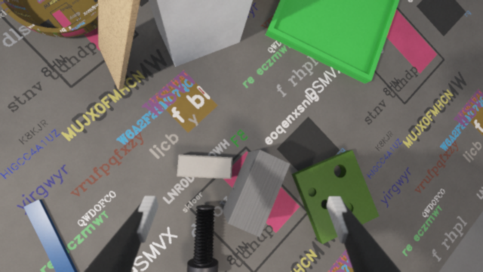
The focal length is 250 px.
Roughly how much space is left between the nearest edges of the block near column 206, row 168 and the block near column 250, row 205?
0.7 centimeters
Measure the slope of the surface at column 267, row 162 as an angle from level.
0°
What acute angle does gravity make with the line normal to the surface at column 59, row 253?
0°
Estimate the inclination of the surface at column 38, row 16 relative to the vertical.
90°
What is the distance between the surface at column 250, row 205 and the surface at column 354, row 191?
13.8 centimeters
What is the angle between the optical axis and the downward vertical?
10°
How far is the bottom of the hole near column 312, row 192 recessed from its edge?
0.4 centimeters
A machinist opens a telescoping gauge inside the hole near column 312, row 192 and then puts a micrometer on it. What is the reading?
1.0 centimeters
